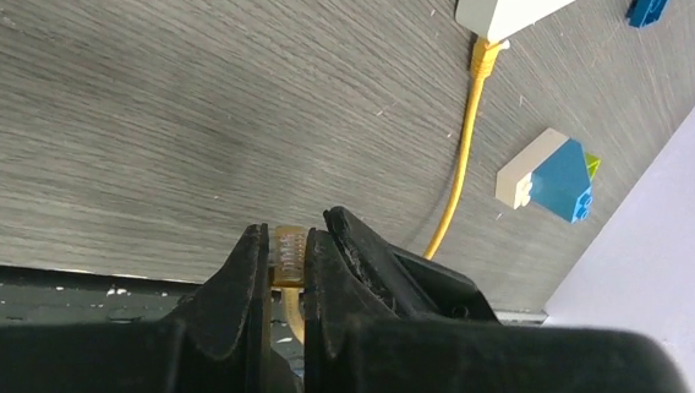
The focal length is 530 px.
<question>camera-to-spot at (392,118) minus camera-to-spot at (104,162)?</question>
<answer>I'd say 10.6 centimetres.</answer>
<question>Tell me how far into the scene the spot at (142,89) sits, measured from the camera.</question>
<answer>Roughly 18.0 centimetres.</answer>
<question>In terms of depth, which comes first from the camera: the spot at (184,83) or the spot at (118,39)?</question>
<answer>Should be the spot at (118,39).</answer>
<question>The spot at (228,64) — depth?</question>
<answer>Roughly 19.9 centimetres.</answer>
